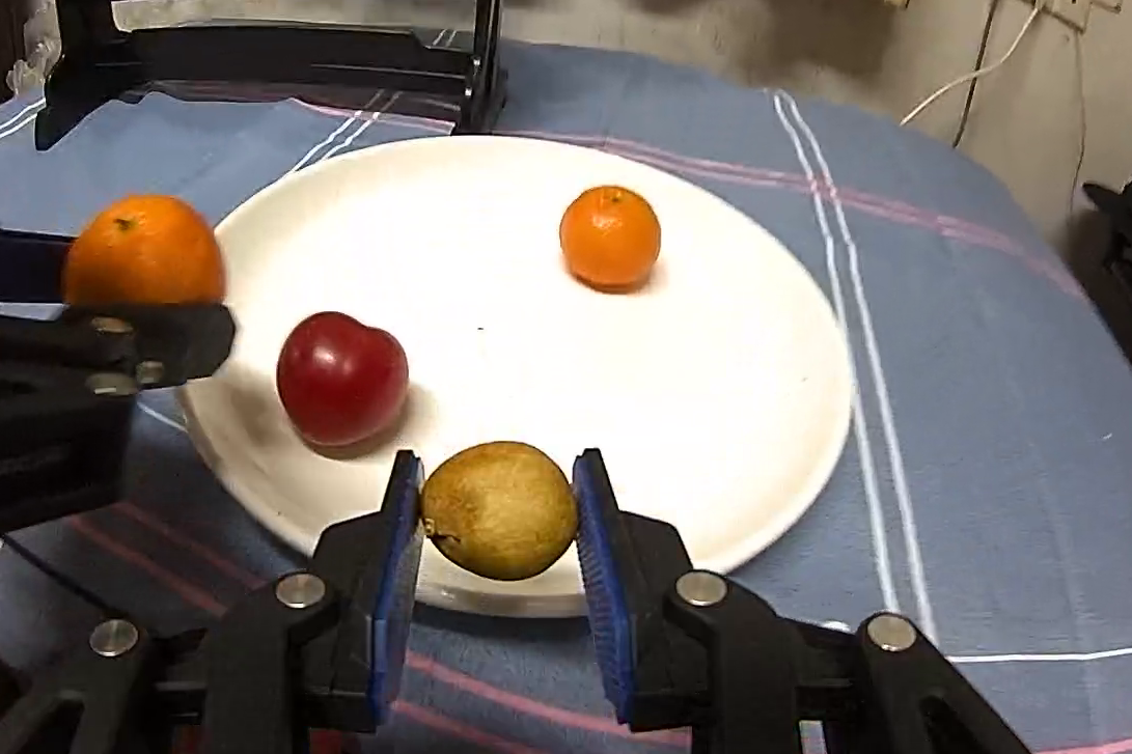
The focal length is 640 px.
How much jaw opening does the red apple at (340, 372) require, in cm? 4.1 cm
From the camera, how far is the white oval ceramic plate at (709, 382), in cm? 23.9 cm
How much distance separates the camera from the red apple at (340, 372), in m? 0.184 m
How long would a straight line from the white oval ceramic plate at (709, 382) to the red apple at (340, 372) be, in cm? 14.0 cm
